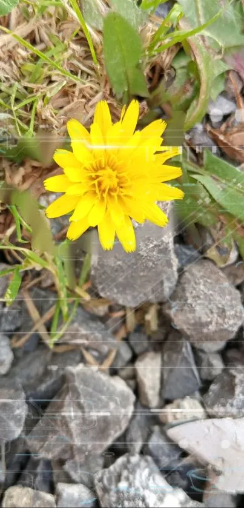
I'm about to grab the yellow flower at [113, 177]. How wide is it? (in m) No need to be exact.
0.03 metres
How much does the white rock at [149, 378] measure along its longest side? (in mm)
14 millimetres
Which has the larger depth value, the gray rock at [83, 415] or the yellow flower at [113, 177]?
the gray rock
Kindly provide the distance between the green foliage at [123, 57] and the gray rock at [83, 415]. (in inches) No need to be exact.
3 inches
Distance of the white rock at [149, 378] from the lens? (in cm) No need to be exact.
14 centimetres
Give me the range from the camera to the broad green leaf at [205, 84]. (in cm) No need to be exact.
13 centimetres
